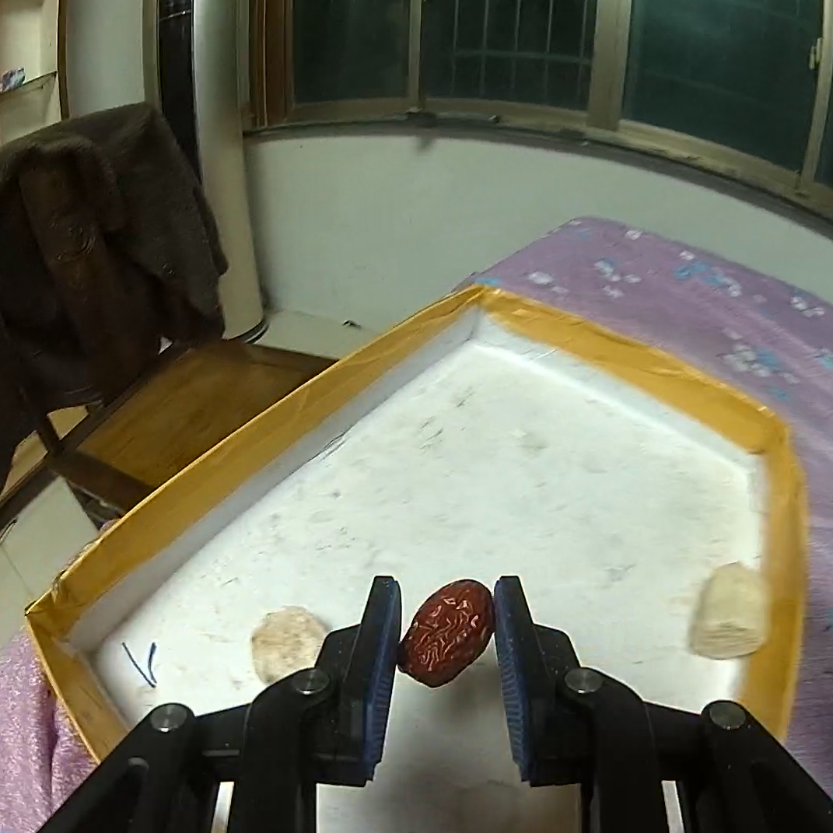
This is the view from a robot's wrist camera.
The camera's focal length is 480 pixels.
Which direction, right or left, would a camera pan that heads away from the purple flowered cloth @ (807, 372)?
A: right
B: left

B: left

Suppose a robot drags the purple flowered cloth @ (807, 372) a little to the right. Relative to the image, is that toward the centre or away from the centre?
A: away from the centre
B: toward the centre

A: away from the centre

